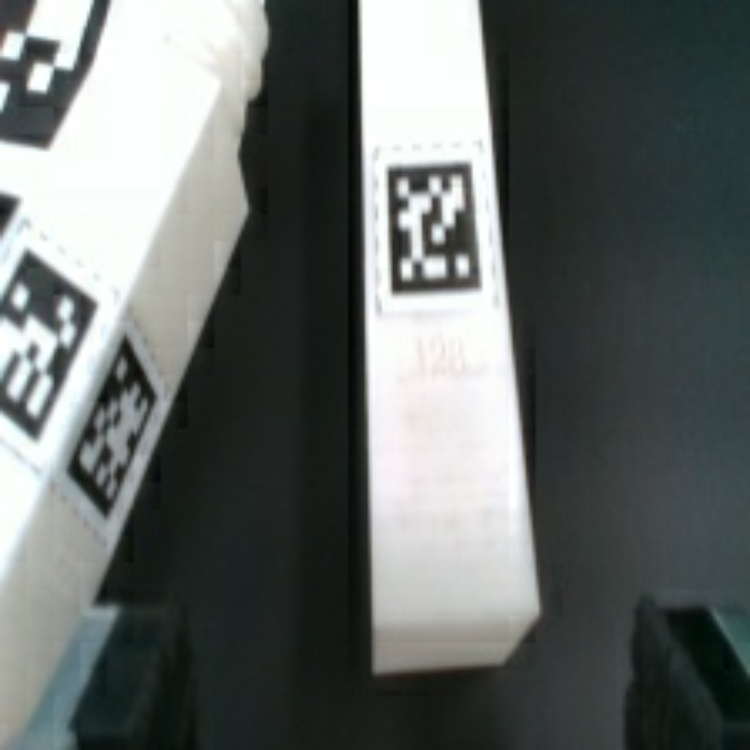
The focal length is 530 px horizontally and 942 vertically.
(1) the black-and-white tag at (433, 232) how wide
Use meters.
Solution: 0.025
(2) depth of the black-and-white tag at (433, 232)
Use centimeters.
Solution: 11.8
